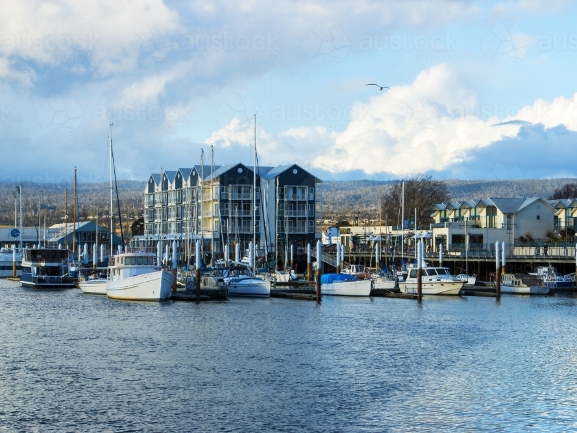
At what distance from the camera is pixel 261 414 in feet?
87.8

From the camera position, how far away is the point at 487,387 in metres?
31.0

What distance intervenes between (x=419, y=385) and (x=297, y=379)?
475cm

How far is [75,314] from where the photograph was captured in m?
57.8

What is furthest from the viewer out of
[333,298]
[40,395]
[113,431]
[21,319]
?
[333,298]

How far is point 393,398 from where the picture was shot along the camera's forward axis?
2918cm

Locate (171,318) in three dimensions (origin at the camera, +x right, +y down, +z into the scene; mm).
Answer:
(-7595, 6627, 53805)

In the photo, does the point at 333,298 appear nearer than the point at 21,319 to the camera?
No

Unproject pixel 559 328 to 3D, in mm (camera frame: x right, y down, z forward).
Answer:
(16358, 6790, 50146)

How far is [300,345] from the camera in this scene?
1655 inches

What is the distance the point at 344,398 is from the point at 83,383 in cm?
989

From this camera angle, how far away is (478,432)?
80.2ft

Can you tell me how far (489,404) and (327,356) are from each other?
446 inches

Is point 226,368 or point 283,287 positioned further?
point 283,287

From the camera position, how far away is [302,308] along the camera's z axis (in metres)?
62.3

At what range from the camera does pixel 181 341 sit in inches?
1689

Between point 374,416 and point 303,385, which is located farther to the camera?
point 303,385

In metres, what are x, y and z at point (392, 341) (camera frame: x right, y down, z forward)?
(5.52, 6.58, 43.75)

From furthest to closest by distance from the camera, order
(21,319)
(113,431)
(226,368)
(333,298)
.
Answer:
1. (333,298)
2. (21,319)
3. (226,368)
4. (113,431)

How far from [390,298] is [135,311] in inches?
970

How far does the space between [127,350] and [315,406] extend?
47.2ft

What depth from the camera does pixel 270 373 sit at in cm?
3378

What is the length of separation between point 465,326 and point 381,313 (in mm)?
9197
